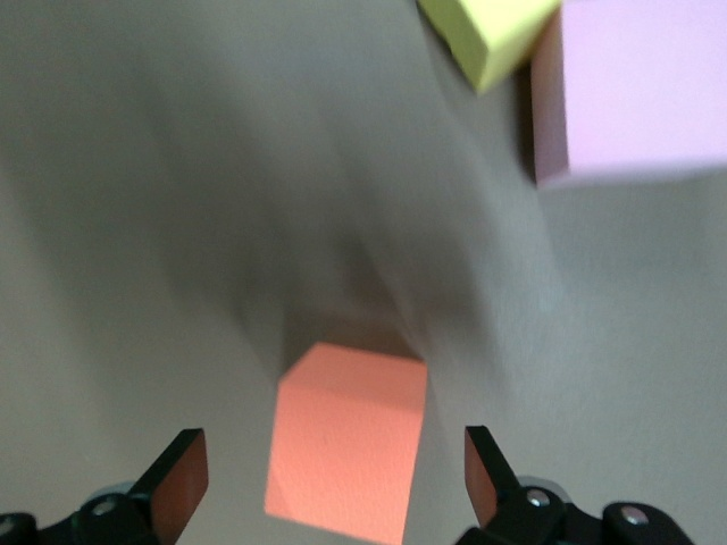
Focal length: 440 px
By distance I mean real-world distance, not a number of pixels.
spatial distance the spot at pixel 490,241 to the spot at pixel 444,258 ... 2.3 centimetres
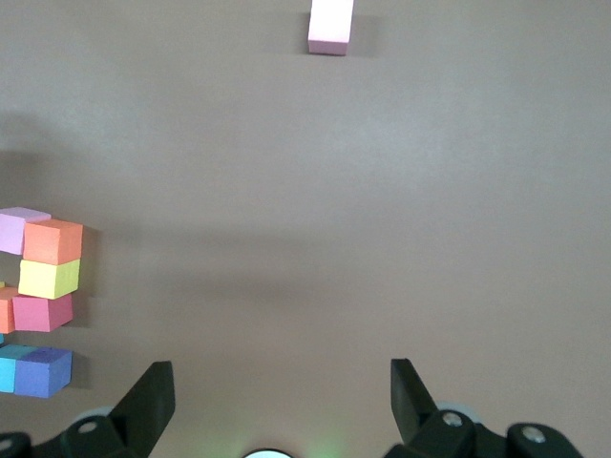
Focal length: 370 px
spatial distance the spot at pixel 388,15 to the spot at pixel 147,126 ... 43.1 centimetres
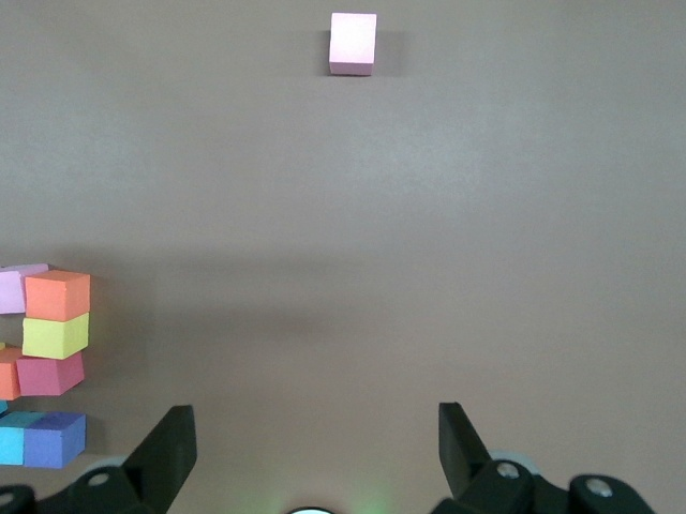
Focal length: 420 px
spatial distance the spot at pixel 527,115 to the spot at pixel 531,192 ... 11.3 centimetres
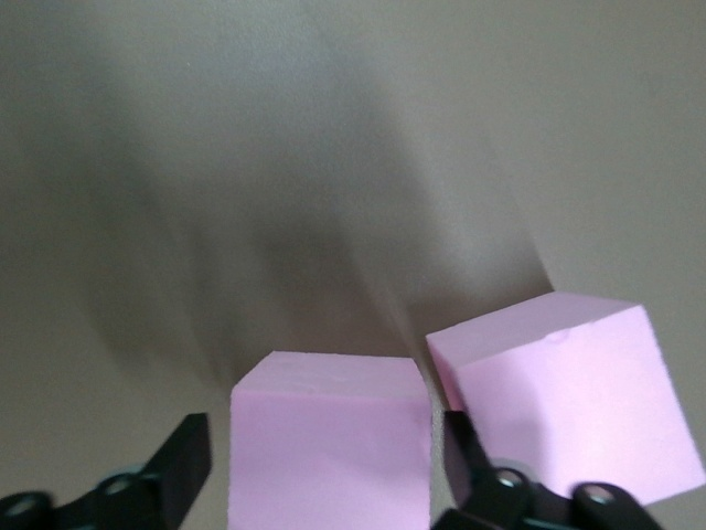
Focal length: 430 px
spatial distance the spot at pixel 231,152 to the spot at pixel 284,313 ... 7.5 centimetres
